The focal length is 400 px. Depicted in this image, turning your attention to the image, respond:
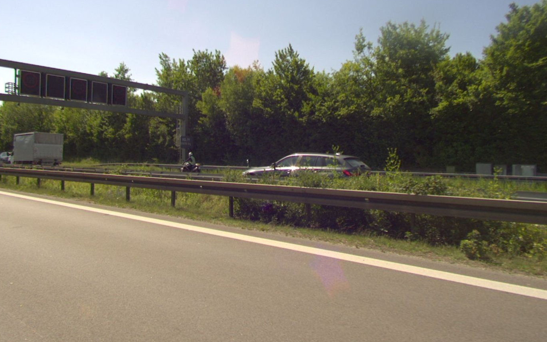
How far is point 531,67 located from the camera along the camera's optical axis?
2368cm

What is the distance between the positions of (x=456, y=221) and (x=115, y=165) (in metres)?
50.5

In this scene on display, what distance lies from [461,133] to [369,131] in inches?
238

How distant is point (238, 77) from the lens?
38.4 meters

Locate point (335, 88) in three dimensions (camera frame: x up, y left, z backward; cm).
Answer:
(678, -518, -3356)

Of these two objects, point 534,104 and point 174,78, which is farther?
point 174,78

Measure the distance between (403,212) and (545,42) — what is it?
25.6 metres

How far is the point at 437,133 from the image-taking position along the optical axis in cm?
2857

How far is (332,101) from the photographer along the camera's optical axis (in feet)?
107

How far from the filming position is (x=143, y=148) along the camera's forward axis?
48.0 m

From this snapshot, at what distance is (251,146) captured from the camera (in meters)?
37.1

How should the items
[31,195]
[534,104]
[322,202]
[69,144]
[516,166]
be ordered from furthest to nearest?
[69,144]
[516,166]
[534,104]
[31,195]
[322,202]

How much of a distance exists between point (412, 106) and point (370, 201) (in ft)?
77.0

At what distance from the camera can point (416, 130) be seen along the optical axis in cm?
2909

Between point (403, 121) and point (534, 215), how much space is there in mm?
23806

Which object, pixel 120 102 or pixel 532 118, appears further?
pixel 120 102

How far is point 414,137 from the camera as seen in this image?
30045 millimetres

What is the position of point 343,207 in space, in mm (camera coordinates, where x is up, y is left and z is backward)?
(-616, -1216, -7231)

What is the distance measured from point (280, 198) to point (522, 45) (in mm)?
23748

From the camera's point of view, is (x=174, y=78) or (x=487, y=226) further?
(x=174, y=78)

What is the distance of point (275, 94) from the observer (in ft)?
120

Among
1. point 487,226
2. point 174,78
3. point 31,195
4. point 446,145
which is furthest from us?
point 174,78

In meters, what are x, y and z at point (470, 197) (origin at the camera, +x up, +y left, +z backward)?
(-0.39, -3.06, -6.57)
